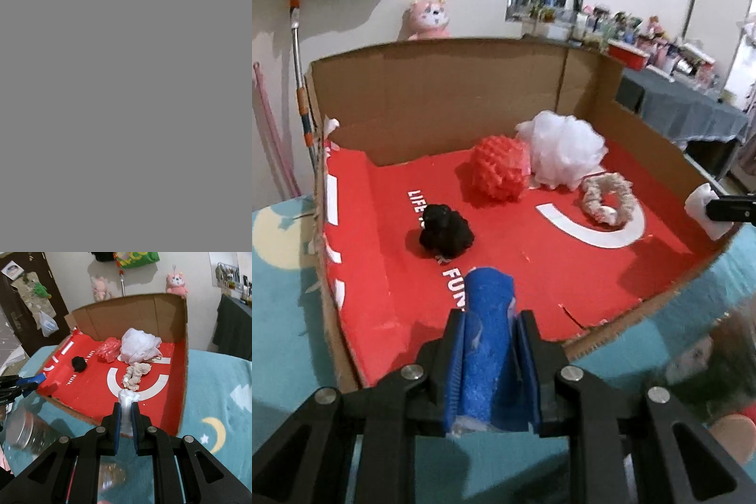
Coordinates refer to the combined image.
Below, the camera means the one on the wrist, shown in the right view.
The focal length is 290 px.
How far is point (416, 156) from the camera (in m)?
0.310
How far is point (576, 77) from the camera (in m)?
0.313
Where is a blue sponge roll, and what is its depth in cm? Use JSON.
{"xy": [484, 343], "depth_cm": 10.8}
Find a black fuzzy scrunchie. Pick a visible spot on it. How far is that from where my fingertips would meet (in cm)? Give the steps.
Where the fingertips would meet: at (490, 320), depth ≈ 13.1 cm
Black fuzzy scrunchie: at (445, 232), depth ≈ 21.2 cm
Forward = object depth - fingertip depth = 21.2 - 13.1 = 8.1 cm
Right of the fingertips ≈ -3.3 cm
Down from the fingertips ≈ -4.4 cm
Straight-line distance = √(forward² + right² + down²) = √(8.1² + (-3.3)² + (-4.4)²) = 9.8 cm
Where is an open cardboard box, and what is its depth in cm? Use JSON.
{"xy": [443, 88], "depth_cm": 26.3}
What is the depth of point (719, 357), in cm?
10.4
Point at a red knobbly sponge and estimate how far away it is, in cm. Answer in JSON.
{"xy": [499, 168], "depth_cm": 24.7}
